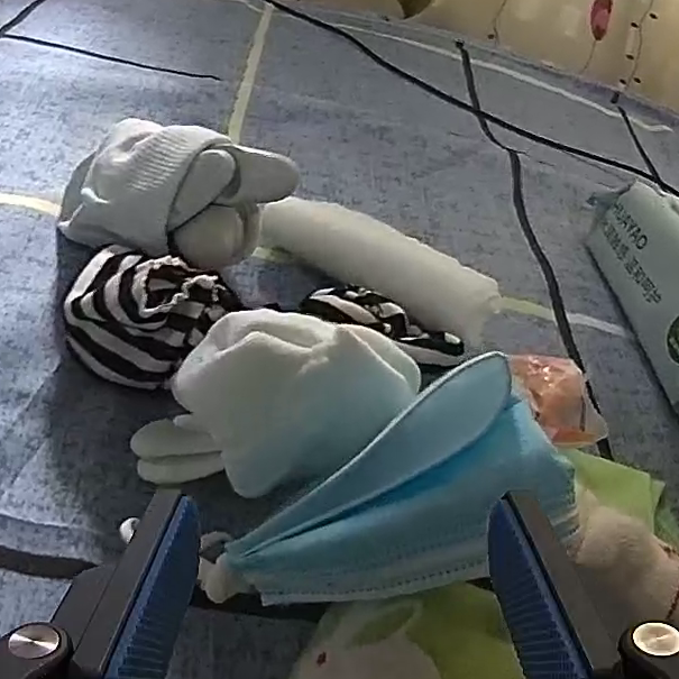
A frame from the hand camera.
In a camera coordinate system whose z axis points into the scene, would the pale sock ball sit at a higher z than the blue face mask?
(A) no
(B) yes
(B) yes
If the pale sock ball slid into the blue face mask, which way would the blue face mask get knocked from the camera's view, right or left?
(A) left
(B) right
(B) right
Scanning the image right to left, which of the pale sock ball or the white sock seen at x=299, y=386 would the arm reach last?
(A) the pale sock ball
(B) the white sock
(A) the pale sock ball
If pixels are streamed from the bottom row upward, does the blue face mask arrive before the pale sock ball?
(A) yes
(B) no
(A) yes
A robot must reject the incorrect claim about distance to the camera. Which does it reject: the blue face mask is nearer or the pale sock ball is nearer?
(A) the blue face mask is nearer
(B) the pale sock ball is nearer
(B) the pale sock ball is nearer
